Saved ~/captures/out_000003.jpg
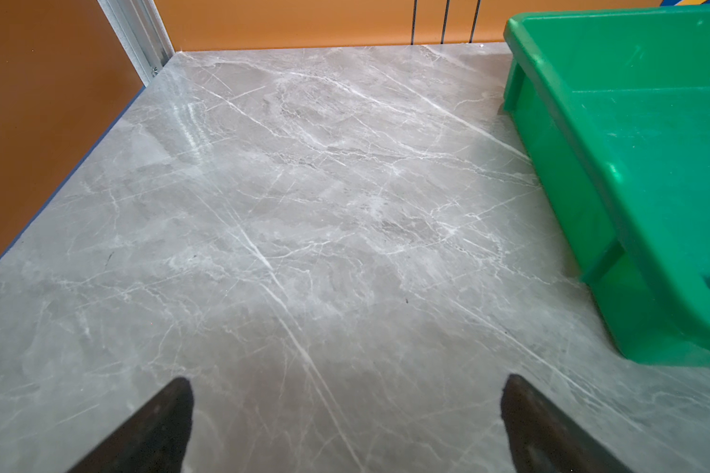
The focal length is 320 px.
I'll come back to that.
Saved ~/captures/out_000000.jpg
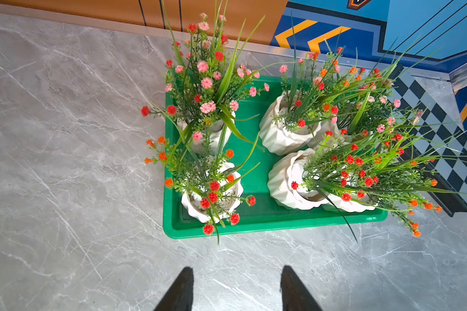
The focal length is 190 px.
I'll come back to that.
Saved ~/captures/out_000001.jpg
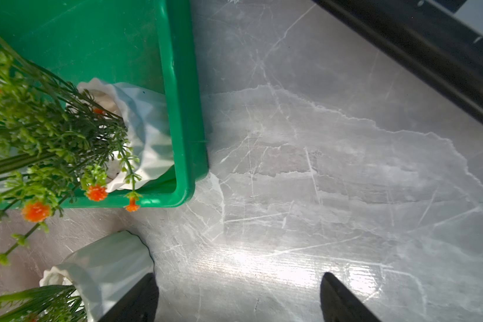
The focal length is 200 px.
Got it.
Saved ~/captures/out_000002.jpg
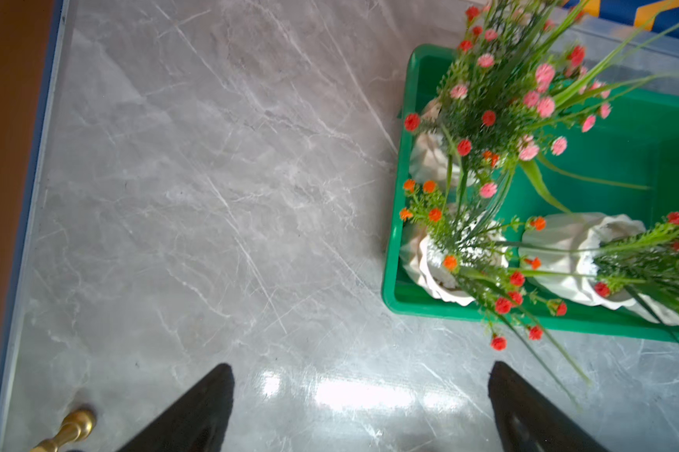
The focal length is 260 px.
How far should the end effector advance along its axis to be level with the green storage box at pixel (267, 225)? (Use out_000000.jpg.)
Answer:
15.6 cm
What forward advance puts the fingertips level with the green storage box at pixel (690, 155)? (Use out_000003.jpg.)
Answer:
15.9 cm
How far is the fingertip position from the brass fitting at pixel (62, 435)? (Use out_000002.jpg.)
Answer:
36.2 cm
